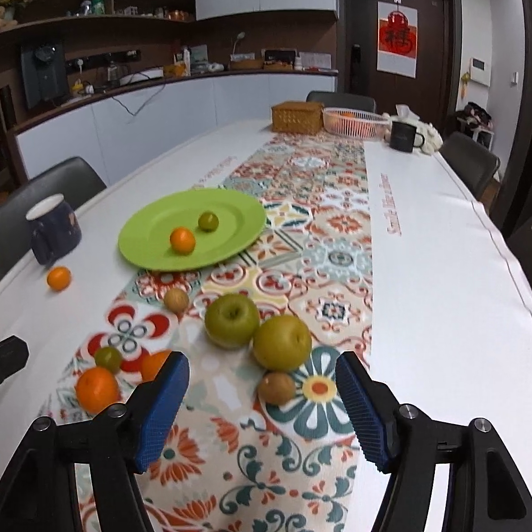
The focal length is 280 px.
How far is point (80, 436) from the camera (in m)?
0.060
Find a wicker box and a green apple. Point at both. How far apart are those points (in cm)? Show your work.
Wicker box: pixel (292, 116), depth ~ 81.3 cm
Green apple: pixel (231, 315), depth ~ 23.0 cm
Offset across the image ~ 59.6 cm
Depth offset = 81.3 - 23.0 = 58.3 cm
Total distance = sqrt(offset across the image**2 + depth offset**2) = sqrt(59.6**2 + 58.3**2) = 83.4 cm
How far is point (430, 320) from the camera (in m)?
0.266
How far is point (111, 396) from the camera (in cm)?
19.0
